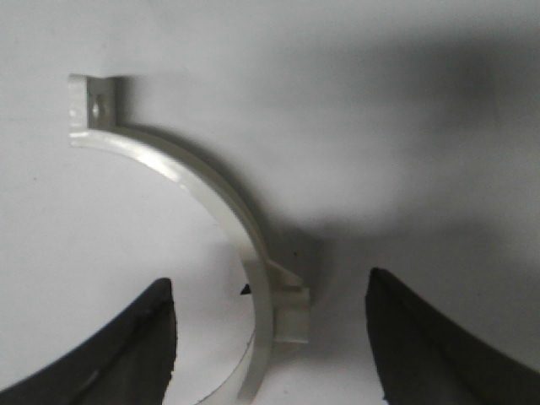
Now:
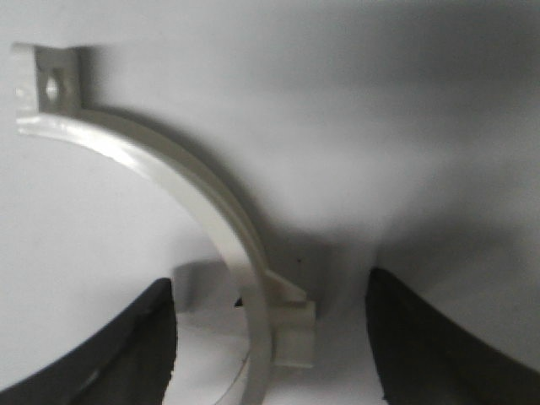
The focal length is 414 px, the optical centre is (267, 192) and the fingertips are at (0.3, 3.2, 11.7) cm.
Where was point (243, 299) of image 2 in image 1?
[249, 286]
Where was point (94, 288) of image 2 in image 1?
[121, 279]
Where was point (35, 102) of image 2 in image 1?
[84, 120]
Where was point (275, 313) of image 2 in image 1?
[276, 296]
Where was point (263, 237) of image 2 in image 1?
[264, 233]
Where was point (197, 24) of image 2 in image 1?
[214, 58]
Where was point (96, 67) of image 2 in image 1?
[129, 93]
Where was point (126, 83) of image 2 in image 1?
[153, 106]
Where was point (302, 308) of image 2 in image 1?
[299, 292]
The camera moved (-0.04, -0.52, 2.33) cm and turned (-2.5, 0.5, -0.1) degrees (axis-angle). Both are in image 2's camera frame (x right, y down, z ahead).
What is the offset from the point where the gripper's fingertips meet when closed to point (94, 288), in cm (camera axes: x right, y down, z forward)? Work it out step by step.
In image 1: (121, 279)
Lens distortion: small
Without the rotation = (121, 279) rotated by (2.5, -0.5, 0.1) degrees = (118, 260)
Disparity in y = 260 - 288 = -28 px
Pixels from centre = 260 - 192 = 68 px
Depth = (focal length × move down - pixels from centre × move ahead) / disparity = (414 × (-0.52) - 68 × 2.33) / (-28) = (-215.28 - 158.44) / (-28) = -373.72 / (-28) = 13.3 cm
Right of the camera = (x - centre x) × depth / focal length = (94 - 267) × 13.3 / 414 = -5.6 cm
Down from the camera = (y - centre y) × depth / focal length = (288 - 192) × 13.3 / 414 = 3.1 cm
Offset = (right, down, depth) - fingertips = (-5.6, 3.1, 13.3) - (0.3, 3.2, 11.7) = (-5.9, -0.1, 1.6) cm
Would the fingertips close on that exact spot? no
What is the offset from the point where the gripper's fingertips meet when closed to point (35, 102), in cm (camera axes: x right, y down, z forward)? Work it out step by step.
In image 1: (84, 120)
Lens distortion: small
Without the rotation = (84, 120) rotated by (2.5, -0.5, 0.1) degrees = (78, 101)
Disparity in x = 78 - 35 = 43 px
Pixels from centre = 78 - 267 = -189 px
Depth = (focal length × move right - pixels from centre × move ahead) / disparity = (414 × (-0.04) - (-189) × 2.33) / 43 = (-16.56 - (-440.37)) / 43 = 423.81 / 43 = 9.9 cm
Right of the camera = (x - centre x) × depth / focal length = (35 - 267) × 9.9 / 414 = -5.5 cm
Down from the camera = (y - centre y) × depth / focal length = (102 - 192) × 9.9 / 414 = -2.2 cm
Offset = (right, down, depth) - fingertips = (-5.5, -2.2, 9.9) - (0.3, 3.2, 11.7) = (-5.8, -5.4, -1.8) cm
Would the fingertips close on that exact spot? no
